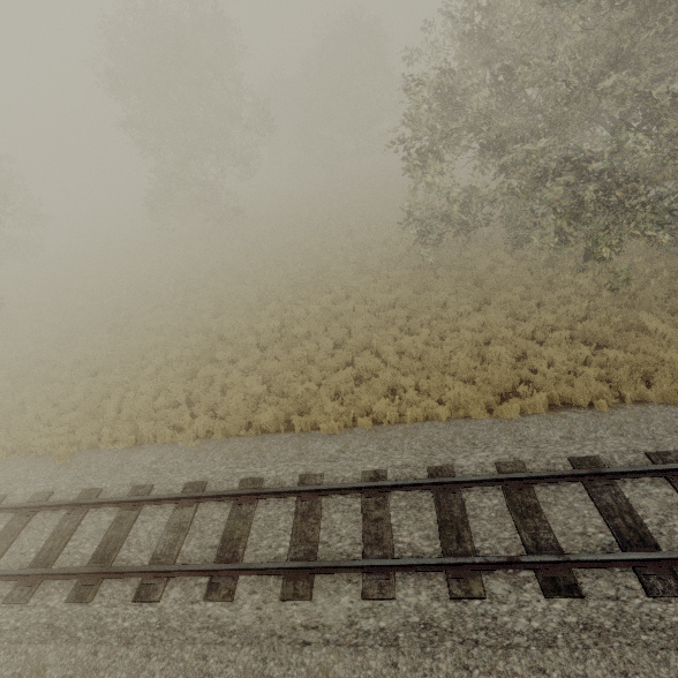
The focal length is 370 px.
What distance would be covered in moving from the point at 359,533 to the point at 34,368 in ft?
54.1

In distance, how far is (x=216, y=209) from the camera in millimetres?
28847

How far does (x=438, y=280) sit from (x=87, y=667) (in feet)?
50.7

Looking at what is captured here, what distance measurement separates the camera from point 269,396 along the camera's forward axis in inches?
472

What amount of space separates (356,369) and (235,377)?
4086 mm

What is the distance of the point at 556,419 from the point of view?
8612 millimetres

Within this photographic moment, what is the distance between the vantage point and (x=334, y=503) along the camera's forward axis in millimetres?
7519

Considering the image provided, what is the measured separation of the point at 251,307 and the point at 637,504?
1447 centimetres

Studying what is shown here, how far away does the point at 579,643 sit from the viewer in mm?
5181

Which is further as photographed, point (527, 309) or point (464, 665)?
point (527, 309)

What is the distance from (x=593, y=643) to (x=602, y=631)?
0.73 feet

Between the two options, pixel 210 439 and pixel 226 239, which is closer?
pixel 210 439

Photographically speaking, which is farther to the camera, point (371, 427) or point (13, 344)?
point (13, 344)

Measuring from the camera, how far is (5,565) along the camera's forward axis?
24.8ft

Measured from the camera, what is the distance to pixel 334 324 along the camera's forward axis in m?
14.5

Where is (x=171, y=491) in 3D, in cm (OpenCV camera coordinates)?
(-393, 357, 847)

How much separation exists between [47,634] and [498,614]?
7.70 meters

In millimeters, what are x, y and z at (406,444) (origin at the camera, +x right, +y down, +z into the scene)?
(1578, 2492, 8686)

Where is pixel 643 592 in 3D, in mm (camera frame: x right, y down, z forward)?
(4472, 3721, 5462)

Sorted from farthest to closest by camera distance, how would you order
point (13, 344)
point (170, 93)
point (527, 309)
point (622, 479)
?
point (170, 93) → point (13, 344) → point (527, 309) → point (622, 479)

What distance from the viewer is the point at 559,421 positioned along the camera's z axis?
336 inches

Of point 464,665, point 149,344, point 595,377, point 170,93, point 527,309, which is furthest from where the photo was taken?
point 170,93

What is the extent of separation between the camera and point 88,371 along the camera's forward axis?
1502 centimetres
